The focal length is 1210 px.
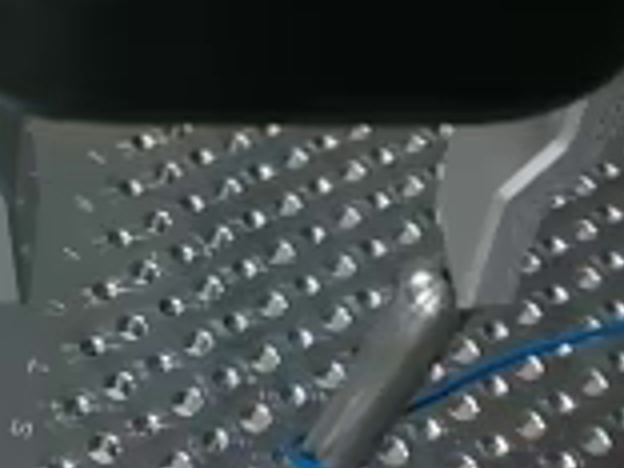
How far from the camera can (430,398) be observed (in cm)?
34.3

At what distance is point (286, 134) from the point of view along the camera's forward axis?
1.351 ft

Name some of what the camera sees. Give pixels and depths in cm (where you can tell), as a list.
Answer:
- cable (590,334)
- thin upright post (346,422): 21.7 cm

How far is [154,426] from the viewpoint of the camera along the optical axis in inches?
13.28

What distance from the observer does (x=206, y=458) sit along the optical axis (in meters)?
0.33

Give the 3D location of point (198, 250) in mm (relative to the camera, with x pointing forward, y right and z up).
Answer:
(373, -35, -5)

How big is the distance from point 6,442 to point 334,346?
0.337ft

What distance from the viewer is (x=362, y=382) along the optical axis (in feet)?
0.69

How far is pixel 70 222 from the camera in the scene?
0.37 m

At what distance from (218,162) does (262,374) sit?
78 millimetres

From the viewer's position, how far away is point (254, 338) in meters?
0.36

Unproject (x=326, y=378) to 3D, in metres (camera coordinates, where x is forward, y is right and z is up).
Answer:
(0.364, 0.004, -0.043)

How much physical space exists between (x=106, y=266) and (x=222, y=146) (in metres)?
0.06

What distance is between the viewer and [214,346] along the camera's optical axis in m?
0.35

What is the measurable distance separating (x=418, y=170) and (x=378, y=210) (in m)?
0.03
